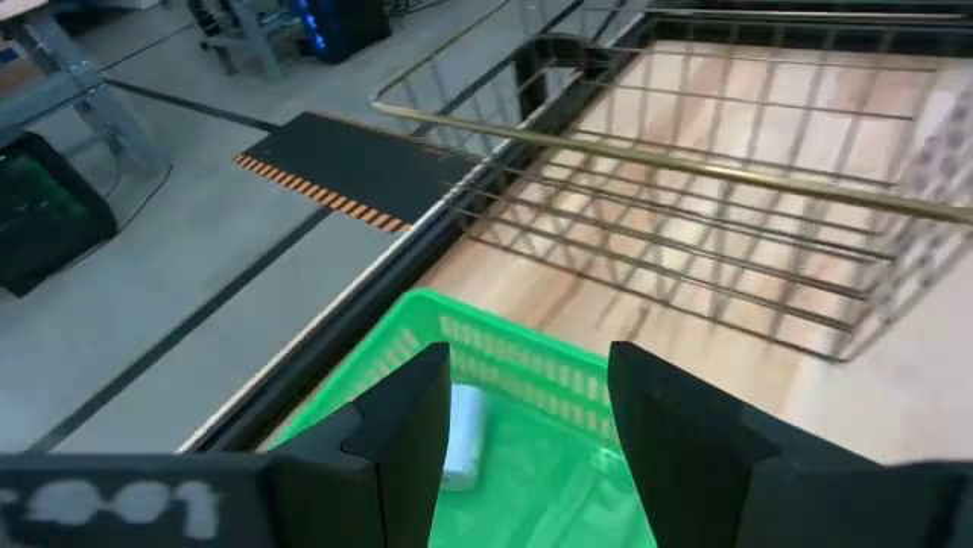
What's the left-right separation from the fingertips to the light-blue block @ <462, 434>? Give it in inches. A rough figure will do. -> 1 in left
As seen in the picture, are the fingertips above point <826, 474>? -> yes
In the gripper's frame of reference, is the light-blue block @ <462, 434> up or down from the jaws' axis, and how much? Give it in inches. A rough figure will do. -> 3 in down
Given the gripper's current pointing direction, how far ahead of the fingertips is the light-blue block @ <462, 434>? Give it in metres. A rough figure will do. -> 0.09 m
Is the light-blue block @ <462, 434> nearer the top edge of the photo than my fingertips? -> no
